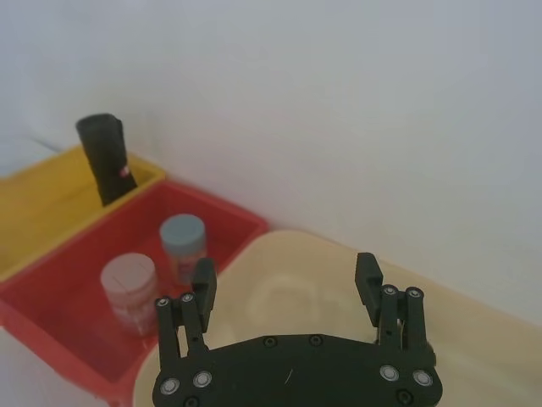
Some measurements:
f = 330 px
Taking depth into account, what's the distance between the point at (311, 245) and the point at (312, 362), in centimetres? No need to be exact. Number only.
28
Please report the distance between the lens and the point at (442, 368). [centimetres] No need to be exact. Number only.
34
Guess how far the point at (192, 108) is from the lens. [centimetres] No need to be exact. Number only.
41
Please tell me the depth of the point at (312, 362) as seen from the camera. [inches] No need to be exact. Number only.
4
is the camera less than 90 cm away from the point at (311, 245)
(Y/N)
Y
